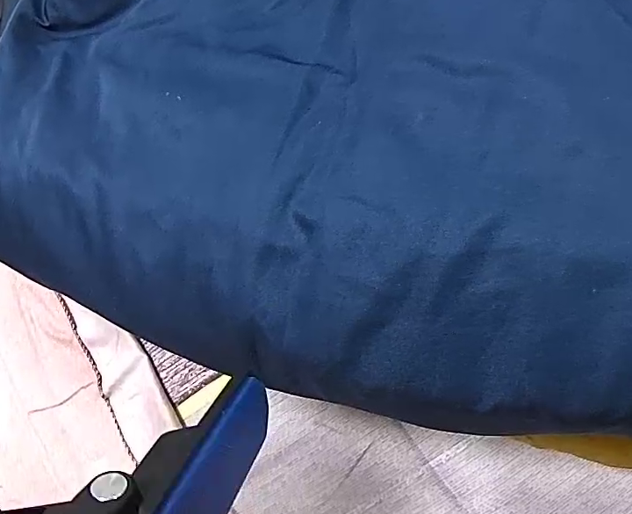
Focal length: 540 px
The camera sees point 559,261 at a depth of 16.7 cm.
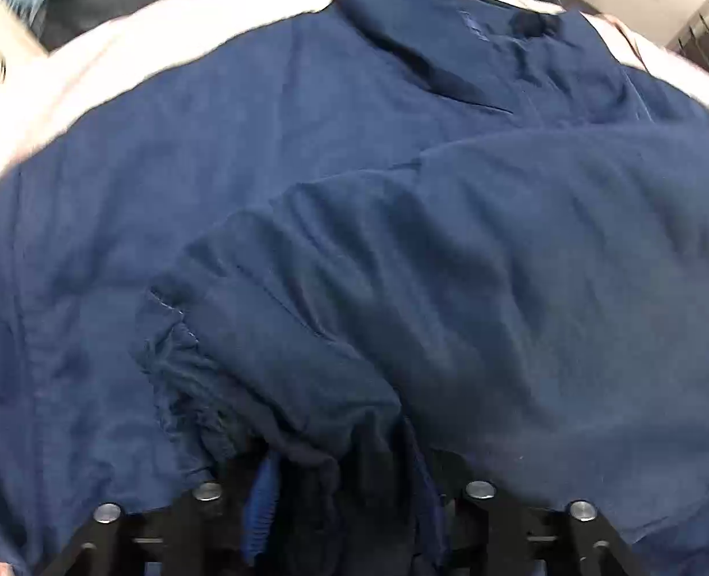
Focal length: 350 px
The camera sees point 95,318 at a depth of 11.4 cm.
